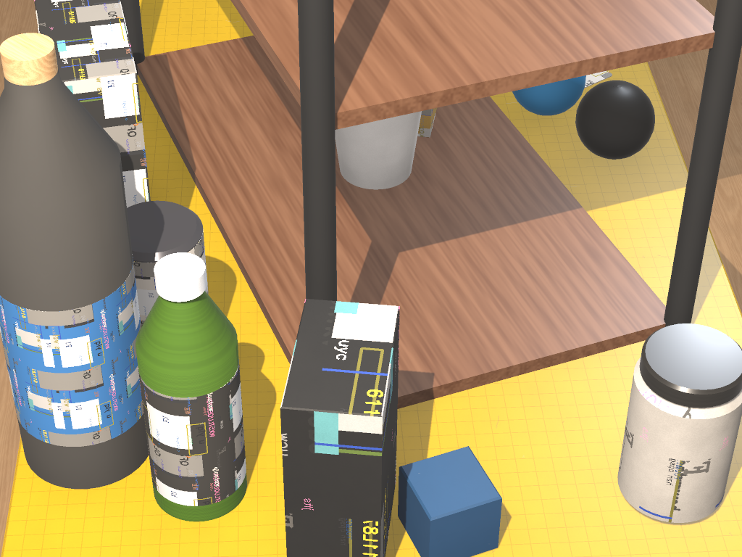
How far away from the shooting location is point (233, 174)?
1.271 metres

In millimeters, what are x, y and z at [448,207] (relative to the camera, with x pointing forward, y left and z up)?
(1237, -62, 57)

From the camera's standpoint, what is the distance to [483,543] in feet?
3.173

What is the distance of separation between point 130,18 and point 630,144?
0.459 meters

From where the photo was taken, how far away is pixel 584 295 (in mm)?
1153

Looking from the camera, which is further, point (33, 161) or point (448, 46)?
point (448, 46)

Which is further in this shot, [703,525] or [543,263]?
[543,263]

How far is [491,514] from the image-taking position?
95.2 centimetres

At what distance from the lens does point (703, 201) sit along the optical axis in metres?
1.050

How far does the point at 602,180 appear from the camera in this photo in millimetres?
1287

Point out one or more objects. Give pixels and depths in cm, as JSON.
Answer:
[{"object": "box", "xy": [340, 430], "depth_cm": 86.0}, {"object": "ball", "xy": [615, 120], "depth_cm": 126.4}]

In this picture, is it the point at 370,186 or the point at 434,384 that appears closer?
the point at 434,384

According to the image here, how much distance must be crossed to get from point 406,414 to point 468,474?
11.9cm

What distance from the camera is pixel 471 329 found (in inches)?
44.18

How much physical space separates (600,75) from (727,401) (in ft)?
1.808

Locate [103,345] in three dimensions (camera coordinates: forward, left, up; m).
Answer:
(0.946, 0.165, -0.041)

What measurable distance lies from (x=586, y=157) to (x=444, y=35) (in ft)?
1.229

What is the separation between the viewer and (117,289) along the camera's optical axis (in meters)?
0.932
